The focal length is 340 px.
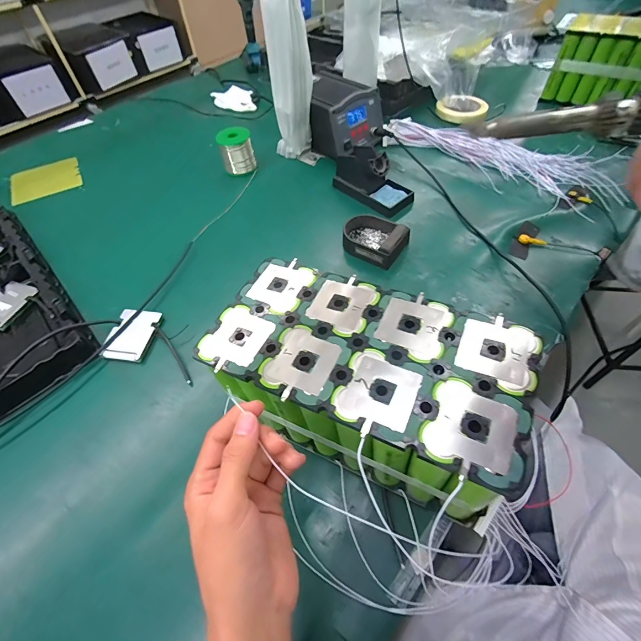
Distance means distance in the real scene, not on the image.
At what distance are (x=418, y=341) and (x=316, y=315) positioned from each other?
0.310 ft

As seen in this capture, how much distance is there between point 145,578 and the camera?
0.336 metres

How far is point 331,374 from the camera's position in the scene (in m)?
0.277

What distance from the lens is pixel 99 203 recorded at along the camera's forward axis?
0.734 meters

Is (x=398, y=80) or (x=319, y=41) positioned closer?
(x=398, y=80)

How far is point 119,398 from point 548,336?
0.576 m

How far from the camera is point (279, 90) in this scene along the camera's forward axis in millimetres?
643

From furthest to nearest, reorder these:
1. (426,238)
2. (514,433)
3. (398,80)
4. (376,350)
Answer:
(398,80) → (426,238) → (376,350) → (514,433)

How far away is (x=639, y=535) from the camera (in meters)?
0.418

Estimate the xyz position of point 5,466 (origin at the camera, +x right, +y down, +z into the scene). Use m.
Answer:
(-0.376, 0.174, 0.405)

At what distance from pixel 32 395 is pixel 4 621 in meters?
0.249

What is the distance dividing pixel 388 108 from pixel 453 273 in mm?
532

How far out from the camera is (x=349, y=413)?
25.5 centimetres

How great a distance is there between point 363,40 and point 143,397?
797 mm

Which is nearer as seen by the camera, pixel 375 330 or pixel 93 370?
pixel 375 330

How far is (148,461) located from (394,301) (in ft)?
1.103

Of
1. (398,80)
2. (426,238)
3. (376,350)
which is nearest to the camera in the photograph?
(376,350)

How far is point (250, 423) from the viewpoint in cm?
23.2

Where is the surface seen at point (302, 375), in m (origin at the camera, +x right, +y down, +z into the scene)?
(-0.015, 0.045, 0.280)

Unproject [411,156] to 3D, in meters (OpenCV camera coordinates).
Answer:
(0.188, -0.337, 0.696)

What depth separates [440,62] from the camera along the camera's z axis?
735 mm

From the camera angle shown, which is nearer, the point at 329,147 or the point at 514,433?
the point at 514,433

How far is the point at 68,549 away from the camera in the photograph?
1.157 ft
